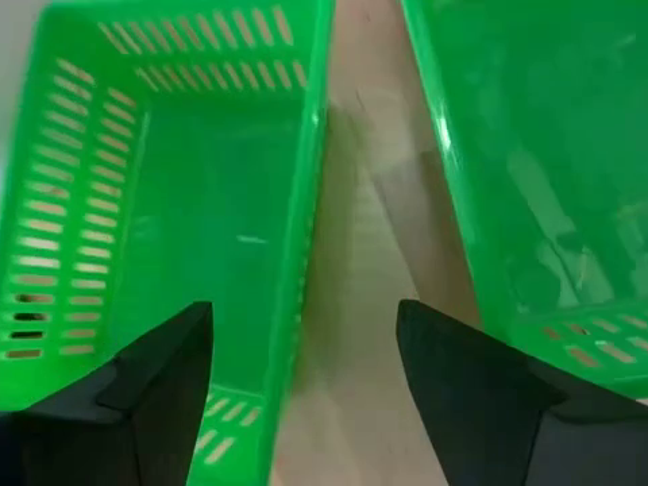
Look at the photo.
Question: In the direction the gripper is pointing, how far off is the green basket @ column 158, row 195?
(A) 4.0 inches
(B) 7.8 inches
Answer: A

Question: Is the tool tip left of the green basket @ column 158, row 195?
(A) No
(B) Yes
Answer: A

